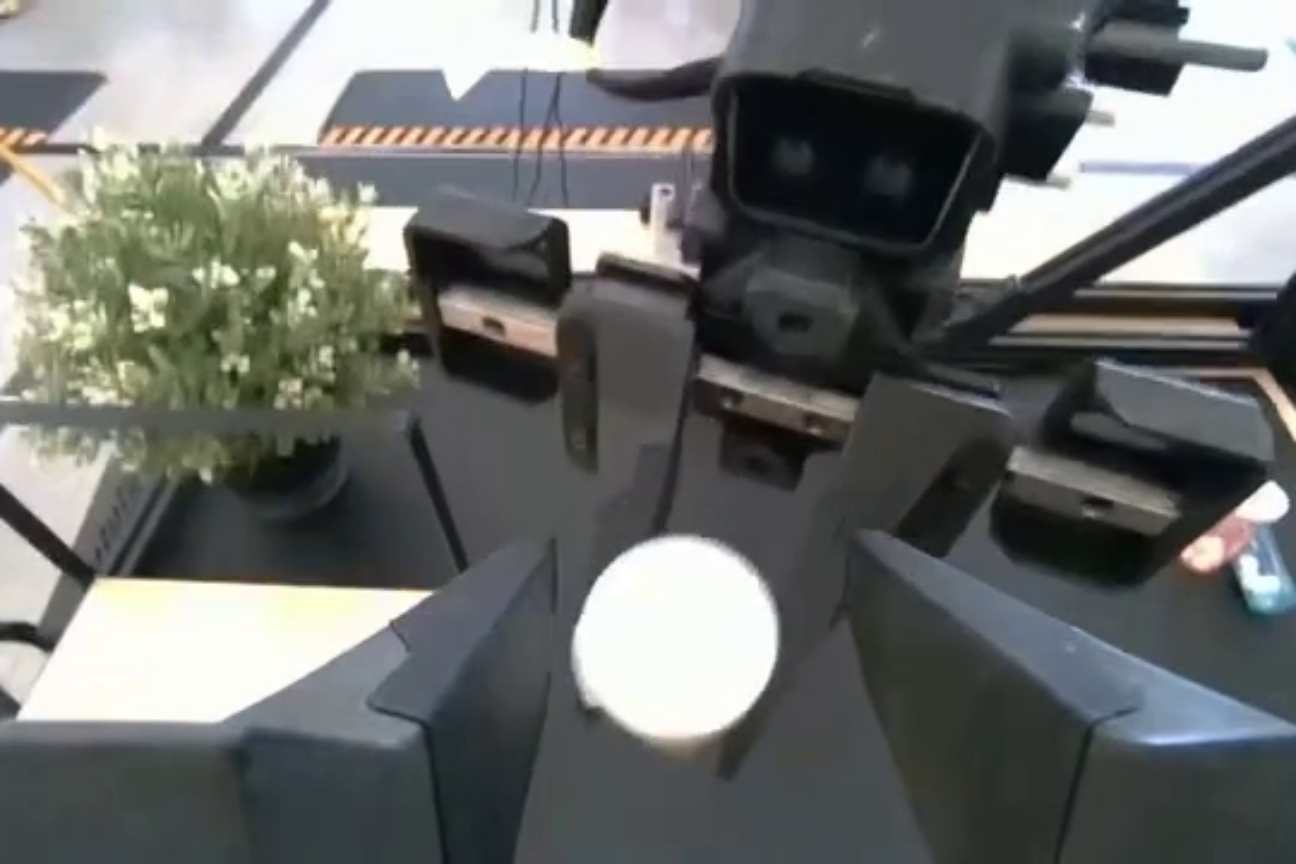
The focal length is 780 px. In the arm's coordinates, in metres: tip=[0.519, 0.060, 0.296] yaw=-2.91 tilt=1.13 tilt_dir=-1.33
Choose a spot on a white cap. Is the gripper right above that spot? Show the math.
White cap: pixel (675, 649)
Where the gripper would land: (702, 574)
Gap right in the image ≈ -0.004 m
Gap up in the image ≈ -0.011 m
Image right, in the arm's axes = (cos(yaw), sin(yaw)) = (cos(-2.91), sin(-2.91)) = (-0.973, -0.230)
Image up, in the arm's axes = (-sin(yaw), cos(yaw)) = (0.230, -0.973)
Move = gap right * image right + gap up * image up = -0.004 * (-0.973, -0.230) + (-0.011) * (0.230, -0.973) = (0.001, 0.012) m
Goal = tip + move = (0.519, 0.060) + (0.001, 0.012) = (0.520, 0.072) m
Length of the move = sqrt(0.001^2 + 0.012^2) = 0.012 m
Lined up (within 0.02 m)? 0.012 < 0.02, so yes
